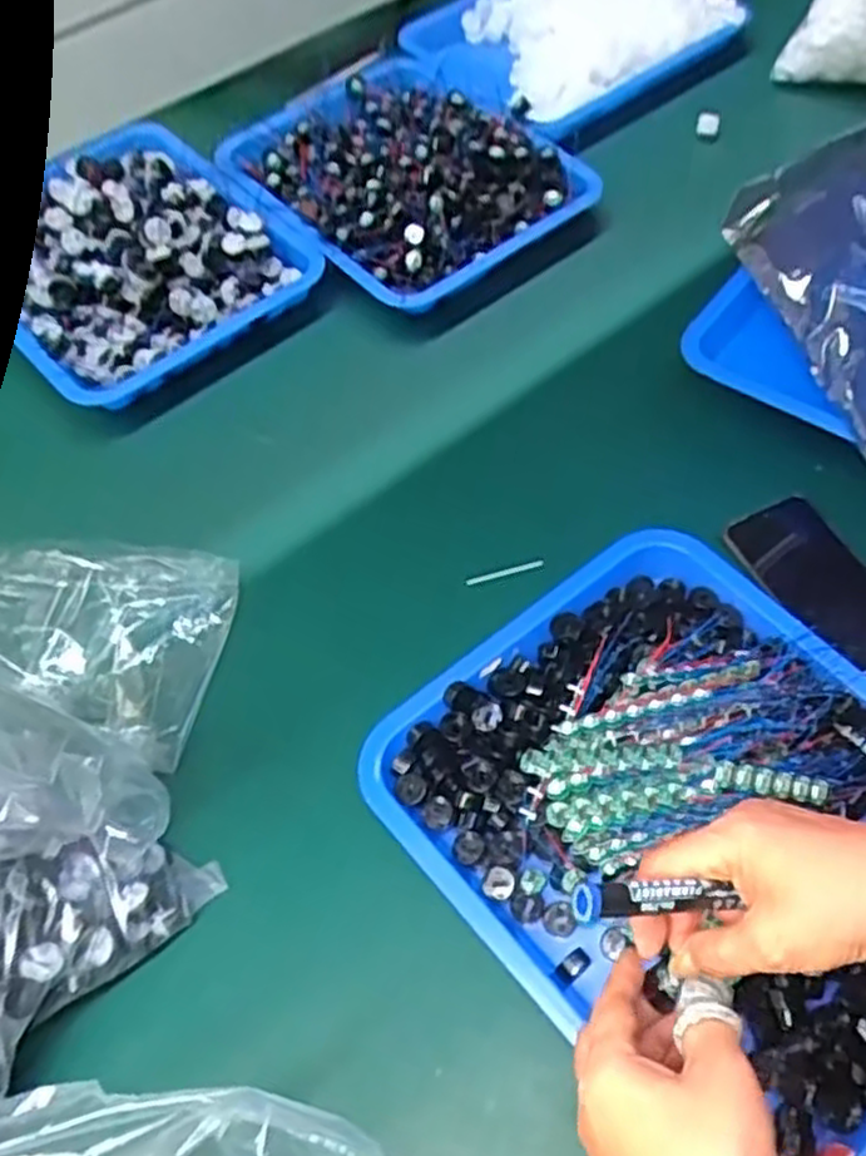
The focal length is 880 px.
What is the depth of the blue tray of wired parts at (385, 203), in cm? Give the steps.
Edges: (217, 152), (602, 190)
Real span: about 35.1 cm
Apparent span = sqrt((602 - 217)^2 + (190 - 152)^2) = 387 px
Distance from the camera = focal length * real span / apparent span = 880 * 35.1 / 387 = 79.8 cm
